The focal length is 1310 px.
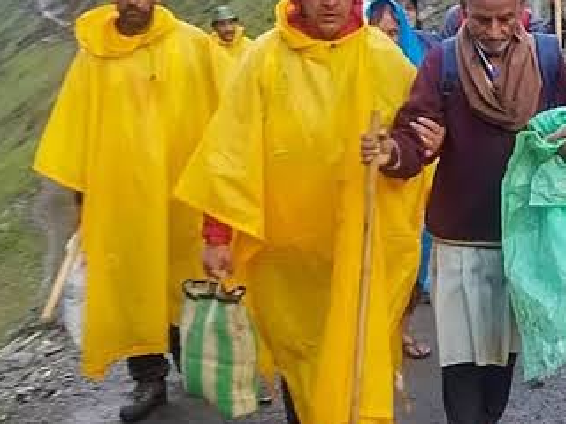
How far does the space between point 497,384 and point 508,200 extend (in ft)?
3.10

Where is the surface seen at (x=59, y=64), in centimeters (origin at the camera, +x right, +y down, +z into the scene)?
(-1040, -689, 6306)

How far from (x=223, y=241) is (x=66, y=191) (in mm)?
1847

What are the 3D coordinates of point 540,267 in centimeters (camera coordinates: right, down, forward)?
(98, 21, 495)

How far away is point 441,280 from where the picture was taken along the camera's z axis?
5.23 m

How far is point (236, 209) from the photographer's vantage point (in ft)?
17.6

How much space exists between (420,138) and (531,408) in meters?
2.14

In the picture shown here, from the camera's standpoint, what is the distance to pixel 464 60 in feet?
16.3

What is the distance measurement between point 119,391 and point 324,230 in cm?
258

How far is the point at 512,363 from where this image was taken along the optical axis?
5.44 meters

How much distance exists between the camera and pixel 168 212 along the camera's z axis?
22.7 feet

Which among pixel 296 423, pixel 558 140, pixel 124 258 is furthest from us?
pixel 124 258

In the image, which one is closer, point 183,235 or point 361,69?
point 361,69

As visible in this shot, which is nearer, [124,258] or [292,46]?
[292,46]

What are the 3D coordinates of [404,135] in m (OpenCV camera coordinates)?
(0.47, -0.30, 5.06)

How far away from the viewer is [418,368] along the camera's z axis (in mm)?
7457

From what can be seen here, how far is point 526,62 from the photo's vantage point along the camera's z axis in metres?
5.00

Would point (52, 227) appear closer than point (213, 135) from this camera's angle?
No

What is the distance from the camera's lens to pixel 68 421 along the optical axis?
23.8ft

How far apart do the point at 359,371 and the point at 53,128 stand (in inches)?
104

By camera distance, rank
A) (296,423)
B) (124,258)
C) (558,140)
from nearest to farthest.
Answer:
(558,140)
(296,423)
(124,258)

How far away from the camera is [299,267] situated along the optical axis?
5.61 m

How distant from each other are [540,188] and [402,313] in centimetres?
94
